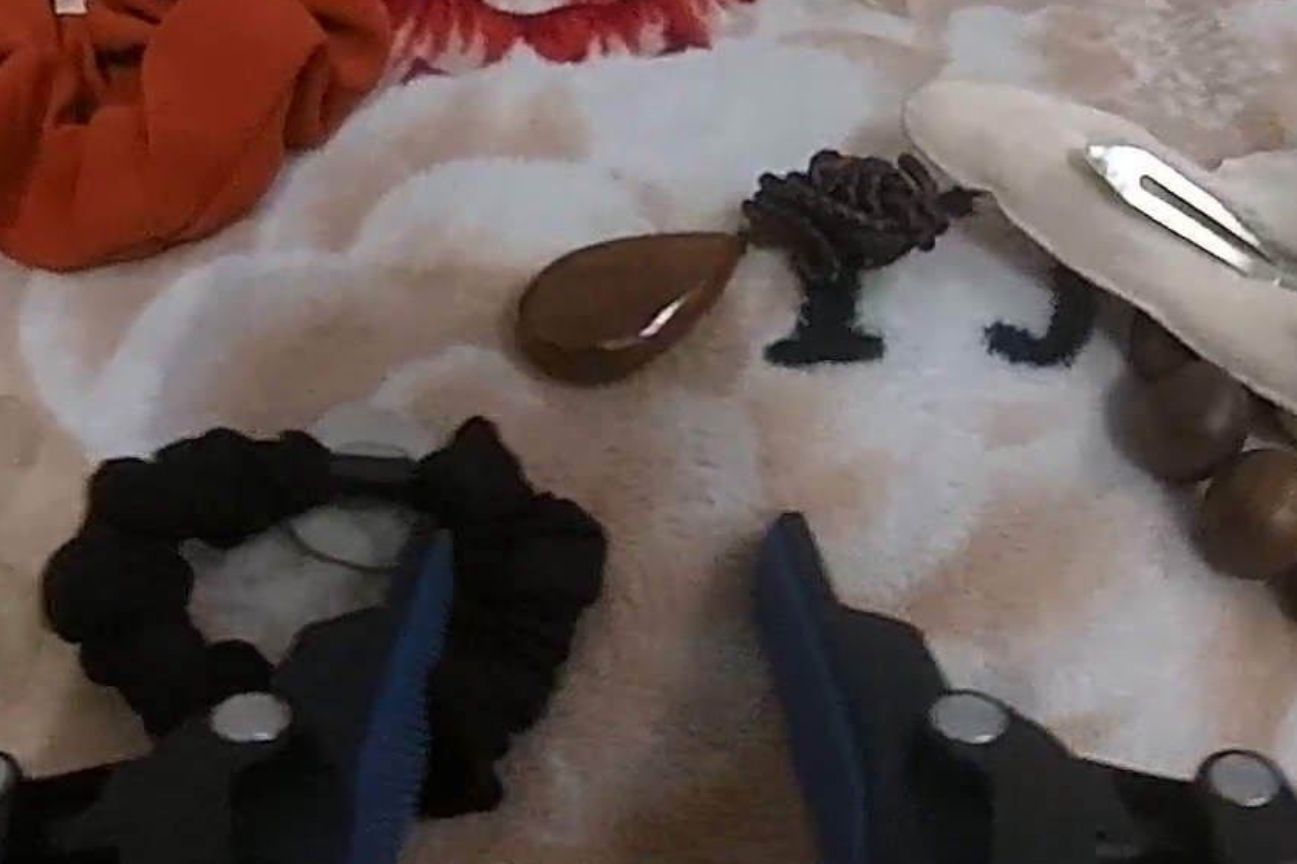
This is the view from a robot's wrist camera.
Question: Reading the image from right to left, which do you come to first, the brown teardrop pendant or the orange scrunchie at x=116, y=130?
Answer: the brown teardrop pendant

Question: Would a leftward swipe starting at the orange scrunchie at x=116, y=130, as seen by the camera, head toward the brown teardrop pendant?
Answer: no

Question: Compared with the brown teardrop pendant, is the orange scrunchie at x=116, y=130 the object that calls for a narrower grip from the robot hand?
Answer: no

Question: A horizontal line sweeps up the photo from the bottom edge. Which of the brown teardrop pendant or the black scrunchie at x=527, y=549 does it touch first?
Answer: the black scrunchie

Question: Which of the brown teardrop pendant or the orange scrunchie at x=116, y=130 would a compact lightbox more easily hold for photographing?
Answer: the brown teardrop pendant

